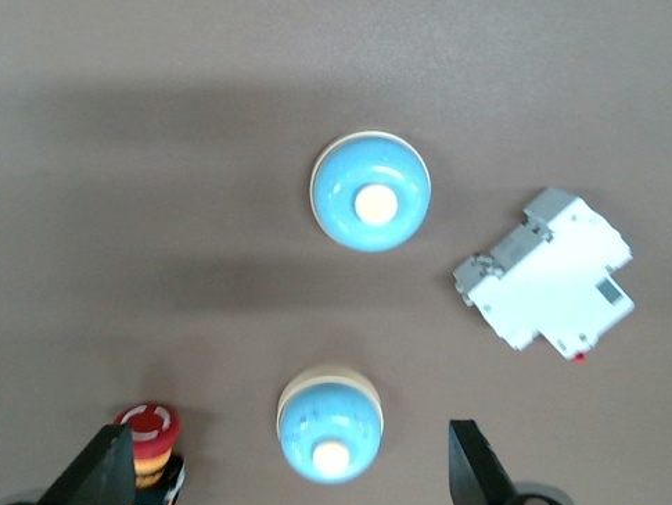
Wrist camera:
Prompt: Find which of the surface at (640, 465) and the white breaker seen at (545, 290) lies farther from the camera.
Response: surface at (640, 465)

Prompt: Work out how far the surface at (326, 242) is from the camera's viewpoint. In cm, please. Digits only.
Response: 30.0

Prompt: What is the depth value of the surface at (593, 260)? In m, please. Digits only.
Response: 0.269

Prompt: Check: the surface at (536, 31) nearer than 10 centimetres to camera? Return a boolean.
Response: false

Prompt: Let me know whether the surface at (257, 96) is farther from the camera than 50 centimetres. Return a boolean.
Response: false

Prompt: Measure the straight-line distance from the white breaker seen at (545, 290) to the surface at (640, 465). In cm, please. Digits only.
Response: 16.3

